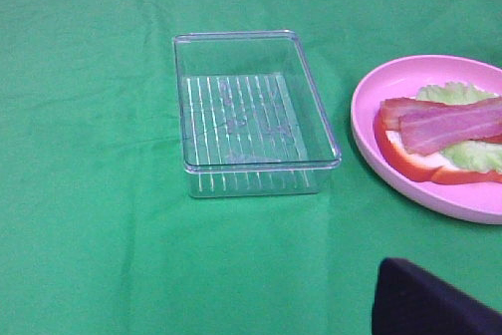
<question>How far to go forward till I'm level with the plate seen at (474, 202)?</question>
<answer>About 29 centimetres, forward only.</answer>
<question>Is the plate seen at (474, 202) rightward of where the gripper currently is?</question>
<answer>yes</answer>
